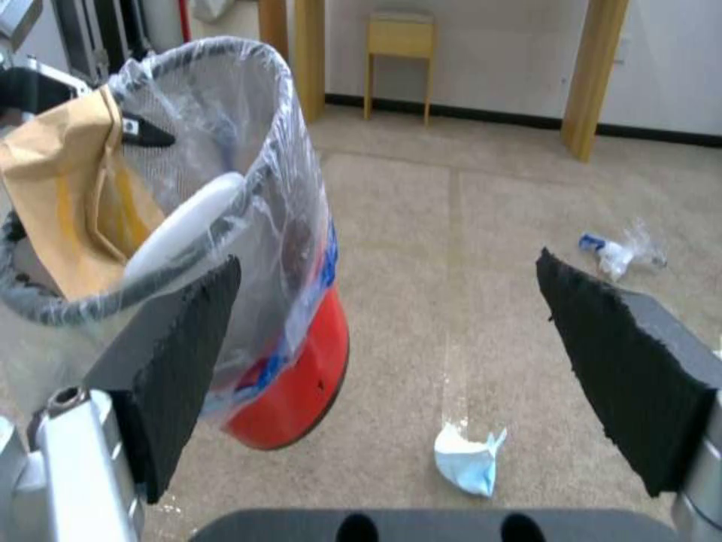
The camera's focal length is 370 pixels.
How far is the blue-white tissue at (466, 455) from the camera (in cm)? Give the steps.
Physical size ≈ 9.0 cm
Edges: (434, 448), (496, 463)
Size in the image = √((496 - 434)² + (463 - 448)²) = 64 px
Depth = focal length · physical size / size in the image = 370 · 9.0 / 64 = 52.0 cm
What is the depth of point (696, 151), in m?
1.83
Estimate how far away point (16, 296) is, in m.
0.21
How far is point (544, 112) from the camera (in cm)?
203.1
